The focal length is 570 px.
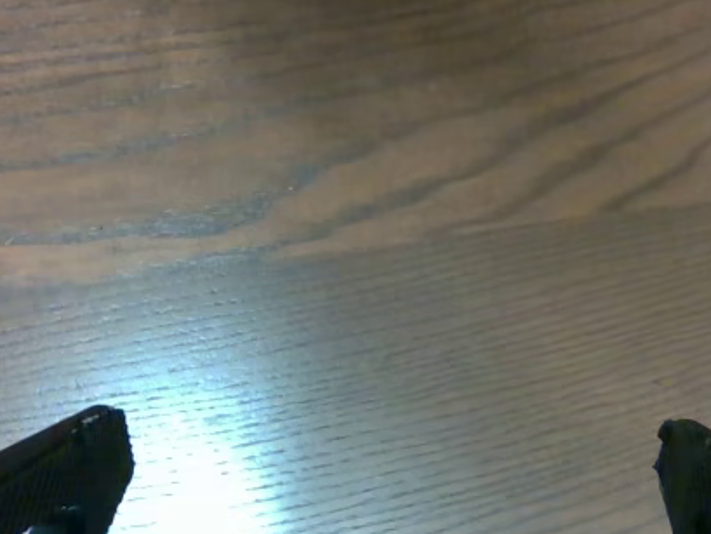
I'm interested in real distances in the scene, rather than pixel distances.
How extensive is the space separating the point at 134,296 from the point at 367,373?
0.099 metres

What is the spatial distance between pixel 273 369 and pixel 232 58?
0.125 metres

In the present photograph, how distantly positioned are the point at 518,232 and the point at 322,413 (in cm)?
11.4

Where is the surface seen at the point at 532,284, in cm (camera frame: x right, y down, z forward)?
(7.7, 0.8, 24.1)

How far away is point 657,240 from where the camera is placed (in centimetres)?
24.3

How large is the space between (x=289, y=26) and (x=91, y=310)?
135 mm

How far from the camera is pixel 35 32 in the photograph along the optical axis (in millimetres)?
211

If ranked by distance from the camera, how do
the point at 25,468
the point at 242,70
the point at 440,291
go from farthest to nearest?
the point at 440,291
the point at 242,70
the point at 25,468

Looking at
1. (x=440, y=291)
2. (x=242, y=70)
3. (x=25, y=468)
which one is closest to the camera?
(x=25, y=468)

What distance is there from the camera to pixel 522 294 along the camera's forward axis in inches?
9.51

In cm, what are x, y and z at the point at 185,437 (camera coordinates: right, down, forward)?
(-7.0, 7.1, 24.0)

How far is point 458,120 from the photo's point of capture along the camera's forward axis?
22.7 centimetres

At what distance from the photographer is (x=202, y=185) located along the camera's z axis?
224mm

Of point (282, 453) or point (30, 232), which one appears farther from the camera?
point (282, 453)

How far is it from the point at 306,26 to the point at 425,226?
9.2cm

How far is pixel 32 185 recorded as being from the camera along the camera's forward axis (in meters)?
0.219

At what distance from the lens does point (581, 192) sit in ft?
0.776

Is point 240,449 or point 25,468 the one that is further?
point 240,449

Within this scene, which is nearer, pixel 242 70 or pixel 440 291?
pixel 242 70

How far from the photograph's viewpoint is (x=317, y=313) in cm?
23.6

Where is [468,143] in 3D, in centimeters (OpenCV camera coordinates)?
(4.7, -5.1, 22.9)

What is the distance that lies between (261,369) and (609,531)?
0.600 feet

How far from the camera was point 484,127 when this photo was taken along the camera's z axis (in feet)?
0.750
